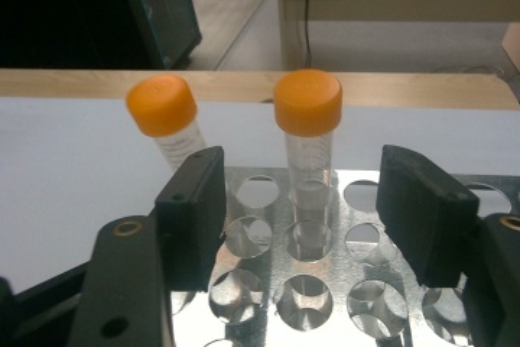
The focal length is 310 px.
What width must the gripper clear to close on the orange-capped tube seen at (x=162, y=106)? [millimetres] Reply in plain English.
From the image, the width of the orange-capped tube seen at (x=162, y=106) is estimated at 19 millimeters.
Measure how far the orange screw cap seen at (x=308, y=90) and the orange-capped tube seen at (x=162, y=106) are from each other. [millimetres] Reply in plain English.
The vector from the orange screw cap seen at (x=308, y=90) to the orange-capped tube seen at (x=162, y=106) has a length of 44 millimeters.
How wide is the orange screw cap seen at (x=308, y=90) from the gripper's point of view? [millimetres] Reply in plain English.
The orange screw cap seen at (x=308, y=90) has a width of 19 millimeters.
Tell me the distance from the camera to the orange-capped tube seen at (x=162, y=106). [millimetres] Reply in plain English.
In this image, the depth of the orange-capped tube seen at (x=162, y=106) is roughly 95 millimeters.
